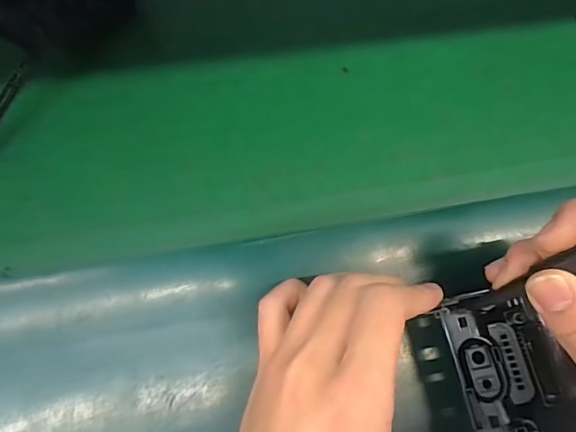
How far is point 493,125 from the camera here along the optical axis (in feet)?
0.999

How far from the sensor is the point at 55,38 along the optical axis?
281 millimetres

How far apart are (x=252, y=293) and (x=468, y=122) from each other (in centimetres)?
19.0

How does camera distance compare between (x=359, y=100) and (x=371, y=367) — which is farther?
(x=359, y=100)

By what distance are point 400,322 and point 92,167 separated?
0.693 feet

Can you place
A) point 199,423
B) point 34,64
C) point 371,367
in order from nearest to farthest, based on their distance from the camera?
point 371,367, point 199,423, point 34,64

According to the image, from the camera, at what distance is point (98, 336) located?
0.243 metres

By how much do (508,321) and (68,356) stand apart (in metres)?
0.232

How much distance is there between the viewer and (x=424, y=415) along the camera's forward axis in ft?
0.804

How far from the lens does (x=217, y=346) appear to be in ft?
0.807

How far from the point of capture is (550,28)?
0.331 meters

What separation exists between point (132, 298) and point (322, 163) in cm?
14.3

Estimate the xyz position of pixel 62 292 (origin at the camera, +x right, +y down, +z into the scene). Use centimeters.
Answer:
(-12.4, 4.2, 24.5)

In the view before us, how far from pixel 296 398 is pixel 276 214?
116mm

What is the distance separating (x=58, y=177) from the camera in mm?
277

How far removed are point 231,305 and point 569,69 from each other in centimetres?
30.0

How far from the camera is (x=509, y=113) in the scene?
30.8 cm

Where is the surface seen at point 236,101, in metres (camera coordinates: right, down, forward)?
(-0.036, -0.080, 0.299)

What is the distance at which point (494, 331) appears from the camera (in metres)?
0.226

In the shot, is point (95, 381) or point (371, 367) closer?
point (371, 367)

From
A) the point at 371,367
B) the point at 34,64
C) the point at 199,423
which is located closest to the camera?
the point at 371,367

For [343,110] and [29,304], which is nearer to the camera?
[29,304]

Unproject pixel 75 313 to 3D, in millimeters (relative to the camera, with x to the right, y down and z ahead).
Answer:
(-117, 53, 245)
